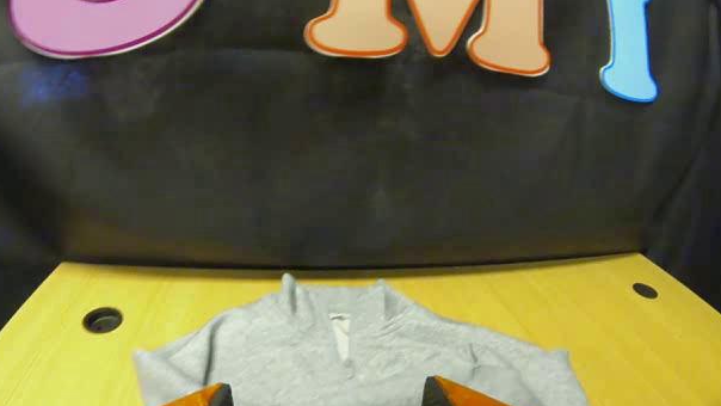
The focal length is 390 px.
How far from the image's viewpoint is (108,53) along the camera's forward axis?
31.3 cm

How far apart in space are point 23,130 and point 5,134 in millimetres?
29

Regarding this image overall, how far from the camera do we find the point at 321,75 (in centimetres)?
40.2

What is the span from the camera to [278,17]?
35.3 cm

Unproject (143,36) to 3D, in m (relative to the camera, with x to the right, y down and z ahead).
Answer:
(-0.220, -0.203, 0.318)

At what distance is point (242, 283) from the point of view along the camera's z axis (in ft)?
1.56

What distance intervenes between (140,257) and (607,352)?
0.66 metres

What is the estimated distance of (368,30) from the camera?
14.95 inches

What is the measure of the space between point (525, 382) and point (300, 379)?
0.24m

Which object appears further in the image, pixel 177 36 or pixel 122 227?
pixel 122 227

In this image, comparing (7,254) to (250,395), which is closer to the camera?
(250,395)

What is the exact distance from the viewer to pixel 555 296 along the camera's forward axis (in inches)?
20.91

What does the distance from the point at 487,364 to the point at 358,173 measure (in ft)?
0.97

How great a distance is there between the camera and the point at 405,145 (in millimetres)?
462

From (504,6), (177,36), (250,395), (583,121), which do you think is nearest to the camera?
(250,395)

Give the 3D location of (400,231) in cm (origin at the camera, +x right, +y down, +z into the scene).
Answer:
(5.5, 4.3, 51.5)

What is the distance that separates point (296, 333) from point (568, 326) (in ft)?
1.25

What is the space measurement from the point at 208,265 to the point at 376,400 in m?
0.33

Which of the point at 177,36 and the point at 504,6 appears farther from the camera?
the point at 504,6

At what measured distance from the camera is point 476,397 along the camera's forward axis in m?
0.12

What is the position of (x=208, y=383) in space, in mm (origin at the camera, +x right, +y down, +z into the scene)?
(-130, 178, 278)

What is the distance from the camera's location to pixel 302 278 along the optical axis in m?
0.52

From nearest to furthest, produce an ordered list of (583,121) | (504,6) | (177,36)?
(177,36) → (504,6) → (583,121)
